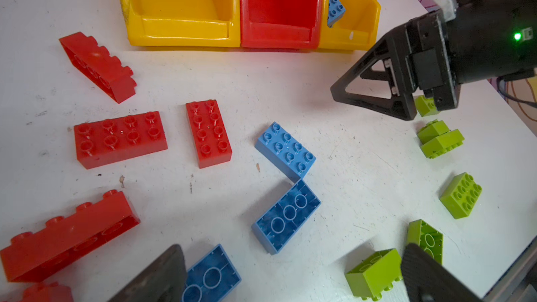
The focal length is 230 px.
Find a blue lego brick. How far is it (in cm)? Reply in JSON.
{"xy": [276, 226], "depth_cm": 21.1}
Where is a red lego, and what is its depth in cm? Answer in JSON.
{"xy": [40, 253], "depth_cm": 13.9}
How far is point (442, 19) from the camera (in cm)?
16.7
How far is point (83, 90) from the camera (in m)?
0.224
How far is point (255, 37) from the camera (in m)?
0.299
